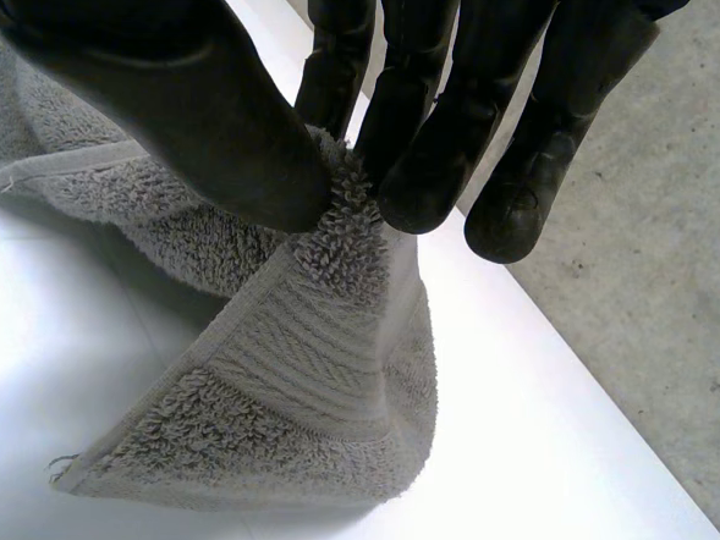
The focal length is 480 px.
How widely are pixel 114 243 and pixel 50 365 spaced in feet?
0.247

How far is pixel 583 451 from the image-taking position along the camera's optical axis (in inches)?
18.73

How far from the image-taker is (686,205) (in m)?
0.560

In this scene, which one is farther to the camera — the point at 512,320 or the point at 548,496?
the point at 512,320

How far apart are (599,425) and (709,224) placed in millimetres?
261

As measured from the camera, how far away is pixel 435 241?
580 millimetres

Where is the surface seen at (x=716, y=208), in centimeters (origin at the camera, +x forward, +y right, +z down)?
(54.4, 40.2, -7.0)

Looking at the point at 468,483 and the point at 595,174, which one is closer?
the point at 468,483

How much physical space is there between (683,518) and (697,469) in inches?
3.08

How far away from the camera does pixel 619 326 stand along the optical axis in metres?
0.612

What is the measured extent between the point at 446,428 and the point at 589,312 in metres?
0.363

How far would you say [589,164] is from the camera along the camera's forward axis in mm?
611

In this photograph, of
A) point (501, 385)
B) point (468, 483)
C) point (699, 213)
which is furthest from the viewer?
point (699, 213)

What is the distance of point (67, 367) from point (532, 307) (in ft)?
1.875

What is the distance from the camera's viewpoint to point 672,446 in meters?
0.593

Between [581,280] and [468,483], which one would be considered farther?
[581,280]

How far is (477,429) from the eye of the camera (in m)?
0.381

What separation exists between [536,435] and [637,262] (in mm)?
289

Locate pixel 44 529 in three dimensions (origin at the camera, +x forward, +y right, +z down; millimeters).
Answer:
(171, -114, 94)

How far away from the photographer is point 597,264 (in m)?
0.619

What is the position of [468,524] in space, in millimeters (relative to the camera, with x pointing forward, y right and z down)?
(318, 71, 168)

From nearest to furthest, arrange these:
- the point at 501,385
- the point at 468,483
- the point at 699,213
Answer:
the point at 468,483, the point at 501,385, the point at 699,213

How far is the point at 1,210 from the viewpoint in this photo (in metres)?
0.231
